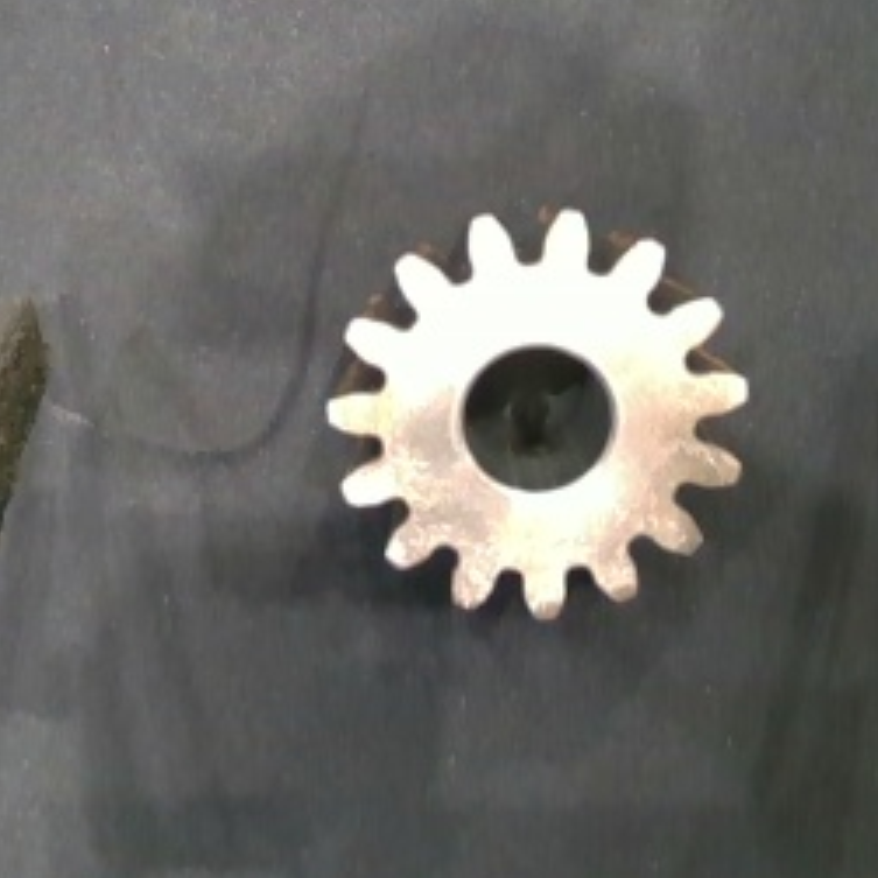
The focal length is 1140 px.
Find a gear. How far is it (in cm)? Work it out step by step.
Pixel: (557, 309)
Opposite edges: (423, 260), (633, 535)
Size in the image = sqrt((633 - 423)^2 + (535 - 260)^2) = 346 px
Real size: about 3.5 cm
Depth = focal length * real size / size in the image = 1140 * 3.5 / 346 = 11.5 cm
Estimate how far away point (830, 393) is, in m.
0.14
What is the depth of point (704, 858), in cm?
14.7
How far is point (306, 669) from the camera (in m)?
0.15
